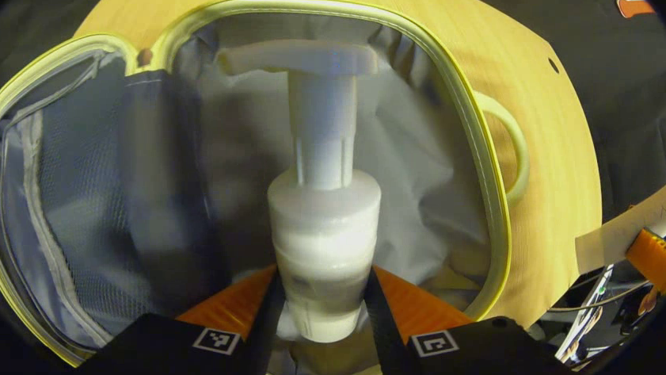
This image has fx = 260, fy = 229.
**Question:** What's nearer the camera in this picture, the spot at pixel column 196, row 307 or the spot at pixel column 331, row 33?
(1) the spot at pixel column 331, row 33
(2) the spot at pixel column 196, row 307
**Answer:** 2

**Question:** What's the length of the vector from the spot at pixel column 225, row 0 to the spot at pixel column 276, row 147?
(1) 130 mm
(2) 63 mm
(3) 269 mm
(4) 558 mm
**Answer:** 1

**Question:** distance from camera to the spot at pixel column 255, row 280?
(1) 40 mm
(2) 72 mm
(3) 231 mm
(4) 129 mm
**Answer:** 4

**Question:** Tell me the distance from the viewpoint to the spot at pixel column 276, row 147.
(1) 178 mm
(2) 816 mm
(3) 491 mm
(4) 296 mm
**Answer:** 1

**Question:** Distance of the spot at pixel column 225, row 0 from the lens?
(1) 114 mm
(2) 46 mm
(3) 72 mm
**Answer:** 1

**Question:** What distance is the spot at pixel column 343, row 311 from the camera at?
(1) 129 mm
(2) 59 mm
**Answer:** 1

